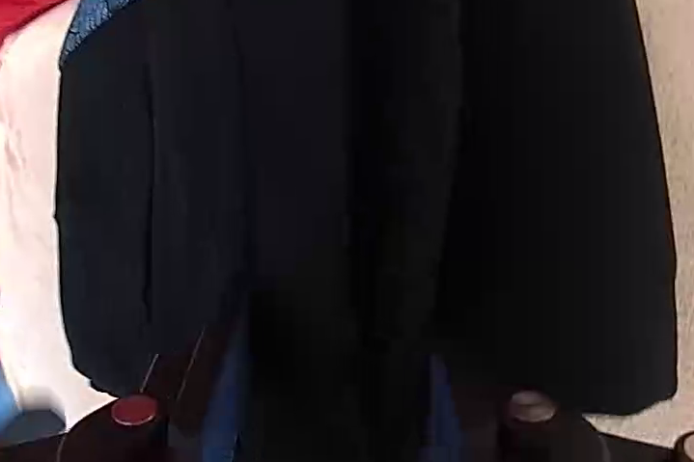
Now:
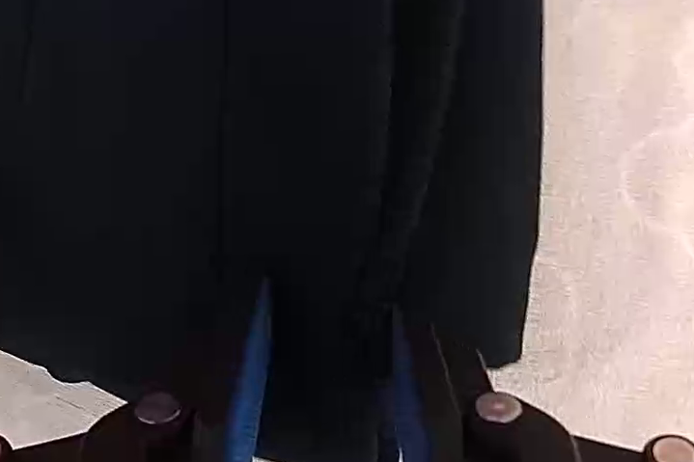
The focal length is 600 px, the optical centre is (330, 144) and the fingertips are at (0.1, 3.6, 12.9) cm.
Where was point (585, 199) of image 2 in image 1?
out of view
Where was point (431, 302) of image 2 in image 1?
[553, 334]
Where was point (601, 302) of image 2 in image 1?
out of view
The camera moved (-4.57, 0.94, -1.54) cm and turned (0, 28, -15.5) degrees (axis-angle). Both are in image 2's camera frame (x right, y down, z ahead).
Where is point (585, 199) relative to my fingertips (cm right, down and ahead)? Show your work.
Match in image 1: out of view, so can't triangulate
Depth ≈ 15.8 cm
Right of the camera ≈ 7.2 cm
Down from the camera ≈ 1.6 cm
Offset = (right, down, depth) - fingertips = (7.2, 1.6, 15.8) - (0.1, 3.6, 12.9) = (7.1, -2.0, 2.9) cm
Between the fingers? no
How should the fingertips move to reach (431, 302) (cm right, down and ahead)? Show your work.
Match in image 1: (553, 334)
Lens distortion: large, but it has little effect on this depth
Without the rotation = (553, 334) rotated by (0, -28, 15.5) degrees = (197, 339)
Disparity in x = 197 - 431 = -234 px
Pixels from centre = 197 - 330 = -133 px
Depth = (focal length * move right - pixels from centre * move ahead) / disparity = (600 * (-4.57) - (-133) * (-1.54)) / (-234) = (-2742 - 204.82) / (-234) = -2946.82 / (-234) = 12.6 cm
Right of the camera = (x - centre x) * depth / focal length = (431 - 330) * 12.6 / 600 = 2.1 cm
Down from the camera = (y - centre y) * depth / focal length = (302 - 144) * 12.6 / 600 = 3.3 cm
Offset = (right, down, depth) - fingertips = (2.1, 3.3, 12.6) - (0.1, 3.6, 12.9) = (2.0, -0.3, -0.3) cm
Between the fingers? maybe
